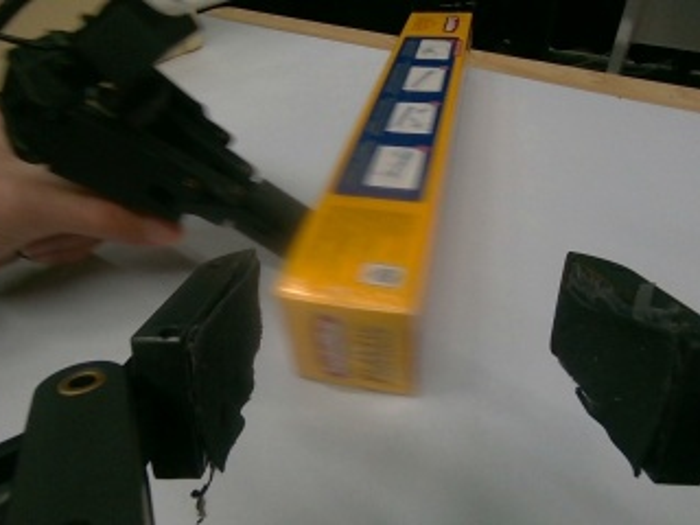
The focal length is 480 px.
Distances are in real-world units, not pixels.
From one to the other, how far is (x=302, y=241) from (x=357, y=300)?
0.128 ft

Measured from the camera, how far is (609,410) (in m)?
0.080

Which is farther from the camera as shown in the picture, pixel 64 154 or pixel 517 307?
pixel 517 307

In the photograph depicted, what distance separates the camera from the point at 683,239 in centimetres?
25.4

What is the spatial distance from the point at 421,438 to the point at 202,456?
128mm

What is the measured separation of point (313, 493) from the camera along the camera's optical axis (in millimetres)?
171

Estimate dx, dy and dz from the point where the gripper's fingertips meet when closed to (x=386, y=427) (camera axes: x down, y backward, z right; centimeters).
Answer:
(5.9, -7.6, 0.3)

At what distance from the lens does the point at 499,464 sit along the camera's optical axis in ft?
0.570

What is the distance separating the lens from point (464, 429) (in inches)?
7.26

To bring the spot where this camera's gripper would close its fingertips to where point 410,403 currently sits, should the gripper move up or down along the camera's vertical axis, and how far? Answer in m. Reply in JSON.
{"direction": "down", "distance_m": 0.051}

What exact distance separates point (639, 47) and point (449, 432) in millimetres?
1769

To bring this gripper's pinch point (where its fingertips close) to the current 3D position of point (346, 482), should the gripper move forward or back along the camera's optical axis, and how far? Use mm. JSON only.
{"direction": "forward", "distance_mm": 61}

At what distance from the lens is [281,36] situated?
1.800 feet

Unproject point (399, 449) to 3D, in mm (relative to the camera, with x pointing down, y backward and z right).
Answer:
(72, -181, 19)

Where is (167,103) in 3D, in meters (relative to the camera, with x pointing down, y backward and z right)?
(-0.070, -0.211, -0.080)

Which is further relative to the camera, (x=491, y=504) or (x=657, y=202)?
(x=657, y=202)

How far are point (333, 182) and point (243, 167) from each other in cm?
4.3

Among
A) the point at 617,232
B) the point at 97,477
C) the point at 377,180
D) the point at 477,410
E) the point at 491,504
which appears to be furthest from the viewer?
the point at 617,232

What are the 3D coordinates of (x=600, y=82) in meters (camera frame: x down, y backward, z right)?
(-0.174, -0.451, 0.242)

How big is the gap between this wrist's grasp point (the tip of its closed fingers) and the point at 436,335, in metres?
0.114

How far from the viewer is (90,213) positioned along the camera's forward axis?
202 mm

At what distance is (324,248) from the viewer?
7.37 inches

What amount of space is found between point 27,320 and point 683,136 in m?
0.429

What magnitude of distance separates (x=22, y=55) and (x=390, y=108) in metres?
0.172

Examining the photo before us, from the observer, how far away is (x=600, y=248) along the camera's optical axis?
0.254 metres

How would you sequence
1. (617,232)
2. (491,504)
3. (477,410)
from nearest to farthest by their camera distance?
1. (491,504)
2. (477,410)
3. (617,232)

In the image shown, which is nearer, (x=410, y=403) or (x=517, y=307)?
(x=410, y=403)
